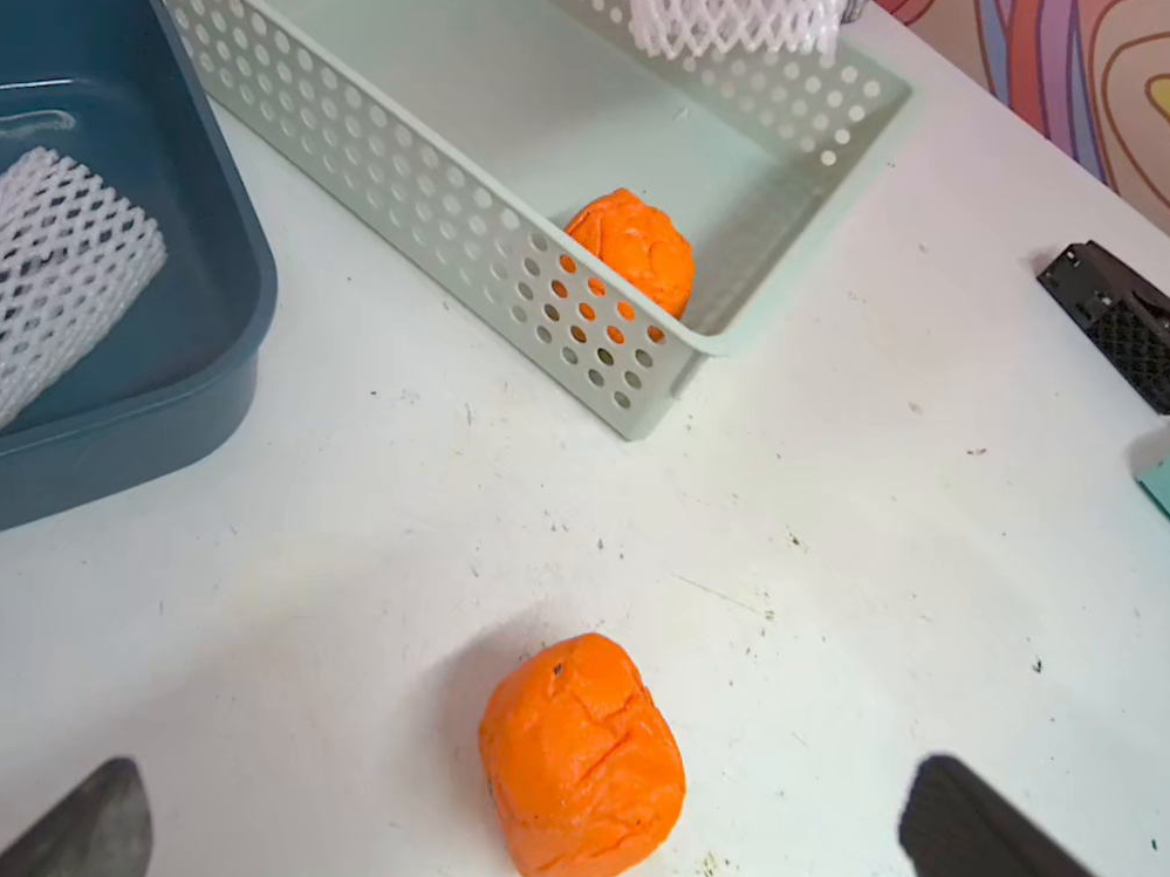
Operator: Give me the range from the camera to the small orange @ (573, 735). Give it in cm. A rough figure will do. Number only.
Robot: 23
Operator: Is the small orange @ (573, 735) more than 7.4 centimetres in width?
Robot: no
